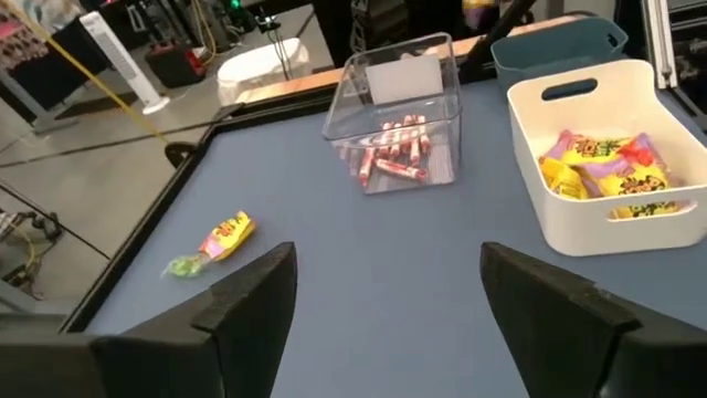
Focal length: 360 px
- distance from camera to the spot at (505, 290)?
A: 9.1 cm
B: 3.7 cm
C: 14.3 cm
D: 5.8 cm
- A
- How far does the camera sit from the spot at (106, 145)?
A: 336.7 cm
B: 225.4 cm
C: 101.0 cm
D: 150.9 cm
- A
- Need depth of the spot at (347, 305) from the camera.
A: 36.0 cm
B: 100.3 cm
C: 60.1 cm
- A
